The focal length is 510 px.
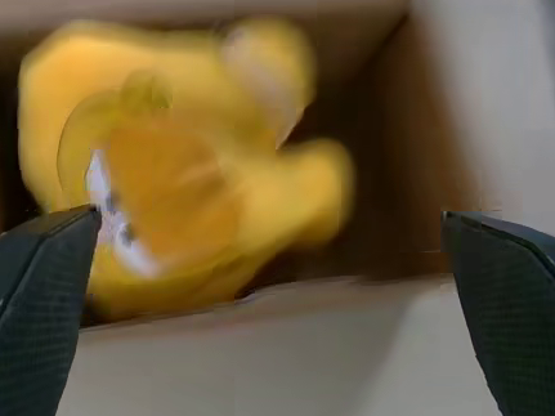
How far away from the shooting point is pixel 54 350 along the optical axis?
0.07 meters

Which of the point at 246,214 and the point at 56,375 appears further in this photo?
the point at 246,214

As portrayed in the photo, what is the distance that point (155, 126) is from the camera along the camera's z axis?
15.9 cm

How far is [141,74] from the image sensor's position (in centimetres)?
16.3

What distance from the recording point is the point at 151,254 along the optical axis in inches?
6.15

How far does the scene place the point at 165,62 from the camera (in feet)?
0.55

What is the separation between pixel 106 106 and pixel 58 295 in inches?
3.86

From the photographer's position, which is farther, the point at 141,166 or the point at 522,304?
the point at 141,166

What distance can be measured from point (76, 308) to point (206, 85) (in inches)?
3.99

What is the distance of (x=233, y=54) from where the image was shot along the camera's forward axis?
0.17m

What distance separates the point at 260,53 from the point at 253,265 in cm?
7.3

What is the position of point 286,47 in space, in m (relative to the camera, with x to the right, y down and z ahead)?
(0.003, -0.057, 0.177)

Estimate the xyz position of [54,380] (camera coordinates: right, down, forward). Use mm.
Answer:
(-34, 26, 75)

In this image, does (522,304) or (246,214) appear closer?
(522,304)

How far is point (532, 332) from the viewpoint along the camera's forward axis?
7.6 cm

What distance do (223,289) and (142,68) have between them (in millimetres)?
80

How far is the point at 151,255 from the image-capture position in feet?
0.51

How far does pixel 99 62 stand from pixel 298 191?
0.08 m

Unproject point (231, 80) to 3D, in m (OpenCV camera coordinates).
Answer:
(-0.016, -0.043, 0.169)

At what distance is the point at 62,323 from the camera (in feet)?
0.25
